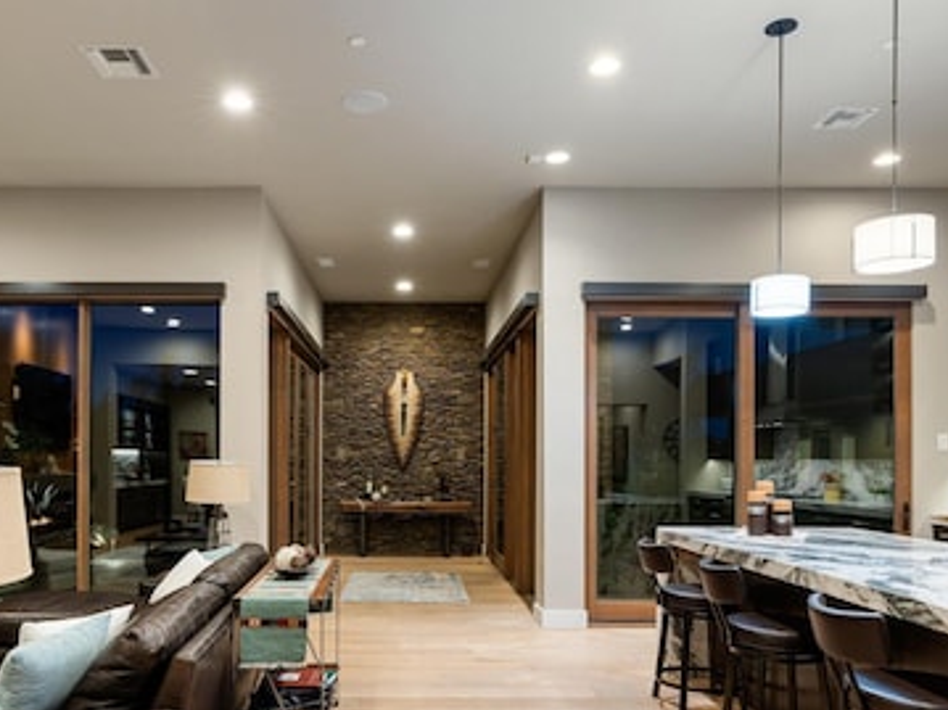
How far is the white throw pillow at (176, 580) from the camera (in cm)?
371.1
